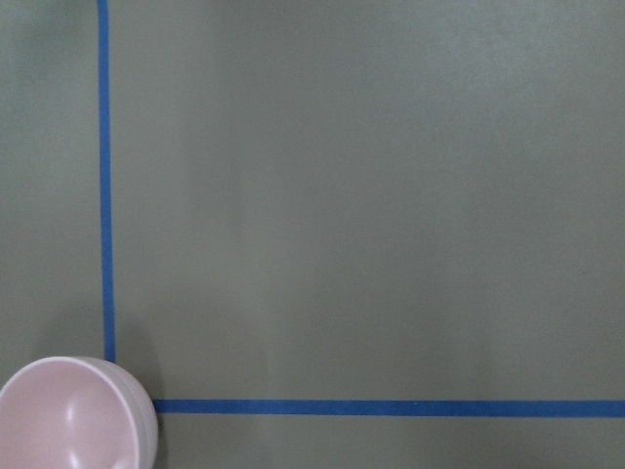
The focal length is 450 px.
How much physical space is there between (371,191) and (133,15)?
248 mm

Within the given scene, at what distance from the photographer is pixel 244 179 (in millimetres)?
336

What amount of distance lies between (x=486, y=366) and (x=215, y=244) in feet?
0.673

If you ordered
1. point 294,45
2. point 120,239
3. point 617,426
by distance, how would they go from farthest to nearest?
1. point 120,239
2. point 294,45
3. point 617,426

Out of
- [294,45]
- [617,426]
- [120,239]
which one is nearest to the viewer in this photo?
[617,426]

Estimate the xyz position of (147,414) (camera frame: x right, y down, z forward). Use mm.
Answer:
(-113, 125, 310)

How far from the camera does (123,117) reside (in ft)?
1.197

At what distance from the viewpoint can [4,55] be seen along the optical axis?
400 millimetres

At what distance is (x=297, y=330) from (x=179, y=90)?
20.8cm

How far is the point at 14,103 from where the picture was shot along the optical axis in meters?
0.393

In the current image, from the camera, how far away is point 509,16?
11.77 inches

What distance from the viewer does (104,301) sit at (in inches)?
14.03

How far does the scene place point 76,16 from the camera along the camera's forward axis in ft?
1.259

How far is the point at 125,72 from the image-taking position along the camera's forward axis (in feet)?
1.207

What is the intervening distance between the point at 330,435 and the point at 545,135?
24.3cm

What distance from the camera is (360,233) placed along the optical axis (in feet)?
1.023

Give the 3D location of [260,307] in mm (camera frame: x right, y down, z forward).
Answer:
(-38, 54, 325)

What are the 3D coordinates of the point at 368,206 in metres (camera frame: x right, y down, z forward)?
(0.039, -0.018, 0.312)

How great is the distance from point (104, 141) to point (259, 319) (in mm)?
195

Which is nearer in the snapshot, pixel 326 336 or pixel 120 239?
pixel 326 336

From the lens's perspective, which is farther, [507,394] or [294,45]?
[294,45]

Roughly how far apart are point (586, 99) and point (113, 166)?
344 mm

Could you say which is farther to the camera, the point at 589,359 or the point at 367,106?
the point at 367,106
